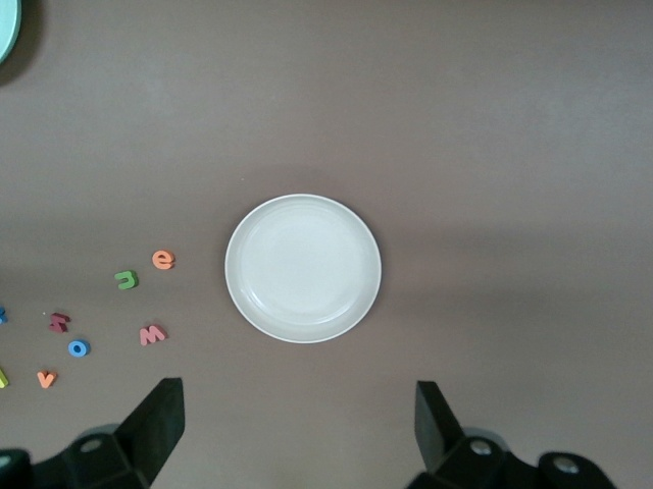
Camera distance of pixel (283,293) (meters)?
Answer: 0.533 m
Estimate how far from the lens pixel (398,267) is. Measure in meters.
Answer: 0.524 m
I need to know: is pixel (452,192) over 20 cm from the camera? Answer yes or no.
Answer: Yes
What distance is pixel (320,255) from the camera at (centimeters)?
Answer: 51.7 cm
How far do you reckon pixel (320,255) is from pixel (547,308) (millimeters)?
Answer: 315 mm
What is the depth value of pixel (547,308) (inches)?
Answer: 20.9 in
